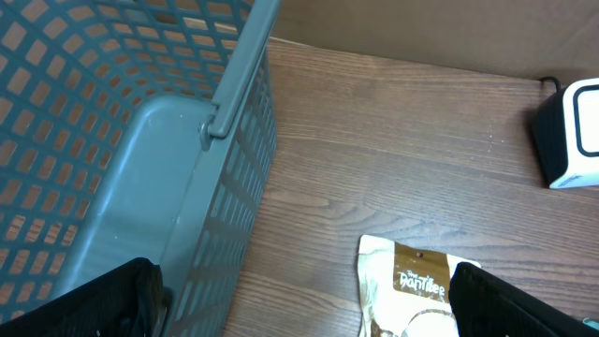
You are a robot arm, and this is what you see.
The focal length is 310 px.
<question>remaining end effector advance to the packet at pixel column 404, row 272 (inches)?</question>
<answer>8.1 inches</answer>
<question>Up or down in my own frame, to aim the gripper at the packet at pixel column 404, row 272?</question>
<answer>down</answer>
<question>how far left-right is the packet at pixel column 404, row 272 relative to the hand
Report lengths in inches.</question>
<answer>right: 5.0 inches</answer>
